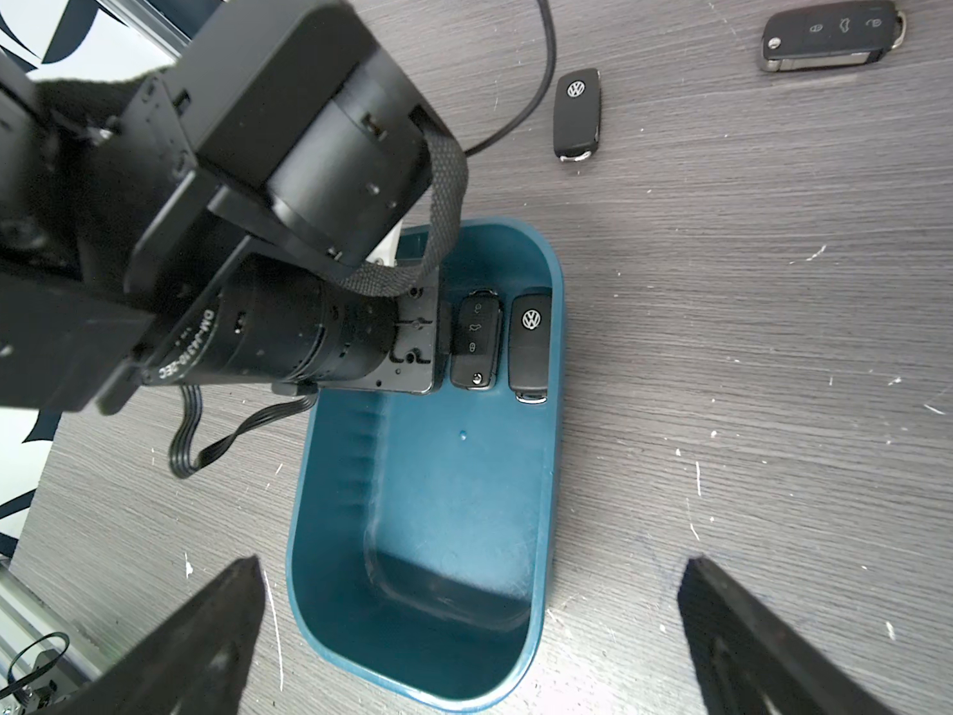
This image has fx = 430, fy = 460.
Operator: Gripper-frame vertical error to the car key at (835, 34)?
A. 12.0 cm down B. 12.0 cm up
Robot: B
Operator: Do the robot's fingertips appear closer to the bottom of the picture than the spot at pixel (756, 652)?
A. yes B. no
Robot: B
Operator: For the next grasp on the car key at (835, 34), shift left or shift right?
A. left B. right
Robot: B
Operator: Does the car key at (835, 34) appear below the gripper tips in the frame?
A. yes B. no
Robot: B
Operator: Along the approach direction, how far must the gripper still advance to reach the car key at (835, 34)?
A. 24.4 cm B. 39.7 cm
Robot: A
